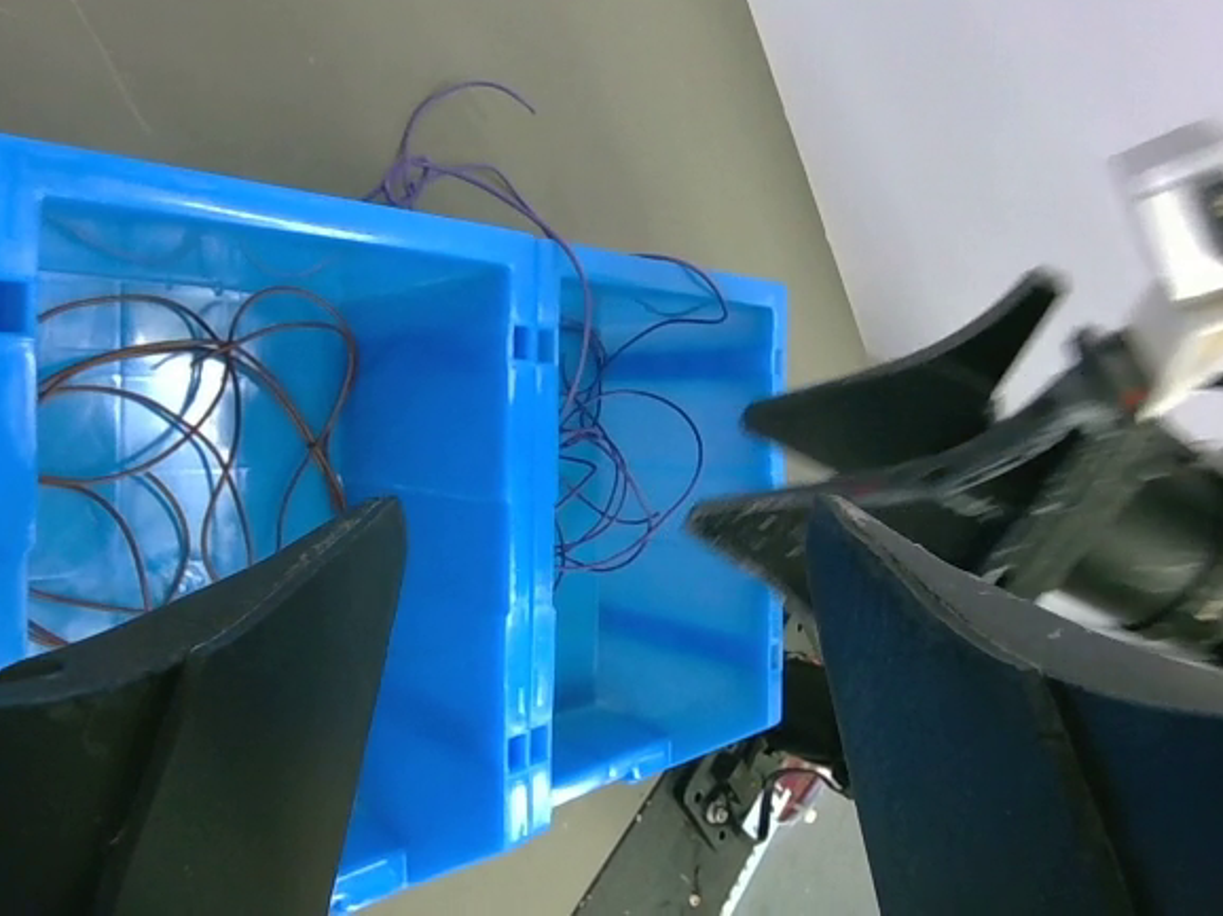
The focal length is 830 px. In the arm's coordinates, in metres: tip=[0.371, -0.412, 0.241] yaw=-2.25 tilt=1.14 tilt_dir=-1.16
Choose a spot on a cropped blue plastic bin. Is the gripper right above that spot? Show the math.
Cropped blue plastic bin: at (449, 417)
Going straight down, the gripper lands at: (195, 491)
Error right in the image ≈ 0.059 m
Error up in the image ≈ 0.026 m
Image right, in the arm's axes = (cos(yaw), sin(yaw)) = (cos(-2.25), sin(-2.25)) = (-0.628, -0.778)
Image up, in the arm's axes = (-sin(yaw), cos(yaw)) = (0.778, -0.628)
Move = error right * image right + error up * image up = 0.059 * (-0.628, -0.778) + 0.026 * (0.778, -0.628) = (-0.017, -0.062) m
Goal = tip + move = (0.371, -0.412) + (-0.017, -0.062) = (0.354, -0.474) m
Length of the move = sqrt((-0.017)^2 + (-0.062)^2) = 0.064 m
Lined up (within 0.02 m)? 0.064 >= 0.02, so no
